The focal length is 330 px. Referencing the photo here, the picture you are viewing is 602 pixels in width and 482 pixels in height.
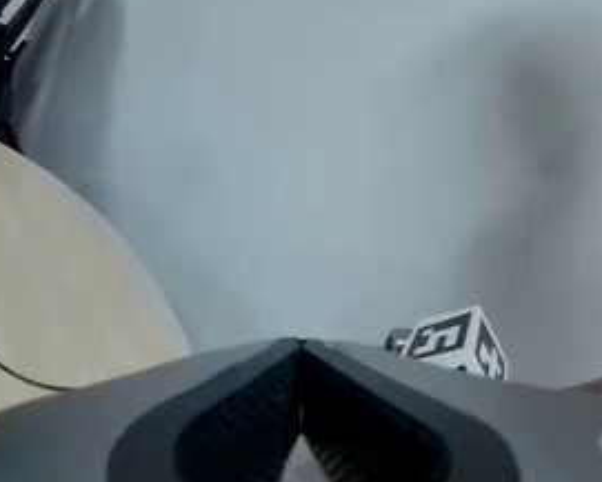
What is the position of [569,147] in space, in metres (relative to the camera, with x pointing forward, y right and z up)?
(0.491, 0.482, 0.148)

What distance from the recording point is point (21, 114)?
1322mm

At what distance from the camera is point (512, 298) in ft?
1.879

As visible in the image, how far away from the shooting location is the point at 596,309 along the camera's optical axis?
1.647ft

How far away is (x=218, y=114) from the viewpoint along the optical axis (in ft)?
2.622

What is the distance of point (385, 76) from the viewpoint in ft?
2.026

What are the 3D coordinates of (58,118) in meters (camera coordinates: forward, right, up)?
(1.143, -1.012, 0.473)

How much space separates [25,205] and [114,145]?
61.9 cm

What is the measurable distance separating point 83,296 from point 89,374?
0.119 metres

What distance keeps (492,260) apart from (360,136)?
1.157ft

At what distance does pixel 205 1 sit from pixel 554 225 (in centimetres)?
101.4

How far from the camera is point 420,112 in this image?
0.601 m

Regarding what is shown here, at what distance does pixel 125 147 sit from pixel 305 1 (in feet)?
2.320

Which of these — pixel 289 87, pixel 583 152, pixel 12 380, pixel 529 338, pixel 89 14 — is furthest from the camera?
pixel 89 14

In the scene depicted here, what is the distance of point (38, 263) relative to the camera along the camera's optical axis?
403mm

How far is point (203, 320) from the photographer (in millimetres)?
905

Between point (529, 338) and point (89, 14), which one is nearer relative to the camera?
point (529, 338)

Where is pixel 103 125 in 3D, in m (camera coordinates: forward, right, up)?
(1.009, -0.689, 0.381)

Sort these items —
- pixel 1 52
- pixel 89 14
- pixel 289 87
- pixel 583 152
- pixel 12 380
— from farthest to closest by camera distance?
pixel 89 14
pixel 1 52
pixel 289 87
pixel 583 152
pixel 12 380

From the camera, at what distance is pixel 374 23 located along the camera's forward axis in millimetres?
607

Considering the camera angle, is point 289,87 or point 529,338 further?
point 289,87

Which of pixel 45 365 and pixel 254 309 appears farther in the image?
pixel 254 309

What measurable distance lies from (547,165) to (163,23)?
1081mm
